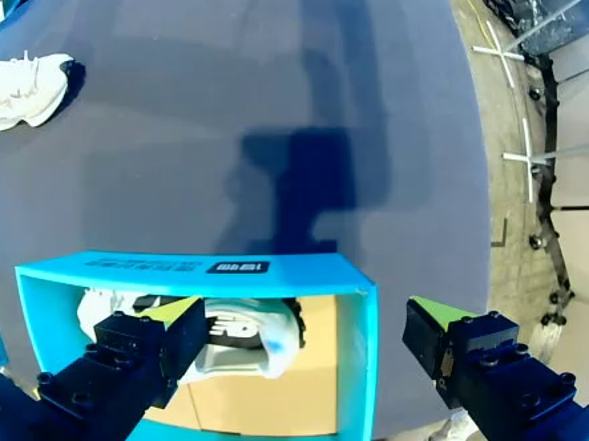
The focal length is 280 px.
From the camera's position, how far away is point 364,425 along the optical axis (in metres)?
0.20

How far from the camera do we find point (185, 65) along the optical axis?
12.77 inches

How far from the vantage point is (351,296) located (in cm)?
25.5

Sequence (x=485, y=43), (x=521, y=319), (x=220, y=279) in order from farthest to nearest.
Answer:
1. (x=521, y=319)
2. (x=485, y=43)
3. (x=220, y=279)

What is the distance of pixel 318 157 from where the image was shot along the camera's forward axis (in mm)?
333

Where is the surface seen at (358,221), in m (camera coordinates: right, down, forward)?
(0.077, 0.001, 0.337)

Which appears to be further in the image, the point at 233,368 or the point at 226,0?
the point at 226,0

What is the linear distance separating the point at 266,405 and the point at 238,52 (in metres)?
0.49

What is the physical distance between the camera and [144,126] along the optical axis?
1.073 ft

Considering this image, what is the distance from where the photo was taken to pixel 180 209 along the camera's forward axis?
33.2 centimetres

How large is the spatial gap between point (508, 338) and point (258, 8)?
1.470 ft

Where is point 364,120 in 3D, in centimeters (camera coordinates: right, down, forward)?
(8.9, -12.6, 33.3)

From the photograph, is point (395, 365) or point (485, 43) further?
point (485, 43)

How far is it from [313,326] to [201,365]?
147mm

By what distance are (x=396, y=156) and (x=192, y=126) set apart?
0.27 metres

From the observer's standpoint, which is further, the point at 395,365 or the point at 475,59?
the point at 475,59

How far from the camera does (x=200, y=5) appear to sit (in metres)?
0.32

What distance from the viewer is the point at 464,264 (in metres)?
0.34

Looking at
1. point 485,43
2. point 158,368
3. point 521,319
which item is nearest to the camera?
point 158,368

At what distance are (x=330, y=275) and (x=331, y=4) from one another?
14.84 inches

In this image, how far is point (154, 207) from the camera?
332mm

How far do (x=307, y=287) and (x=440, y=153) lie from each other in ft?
0.89

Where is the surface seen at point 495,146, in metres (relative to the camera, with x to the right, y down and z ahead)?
(1.005, -0.348, 1.112)
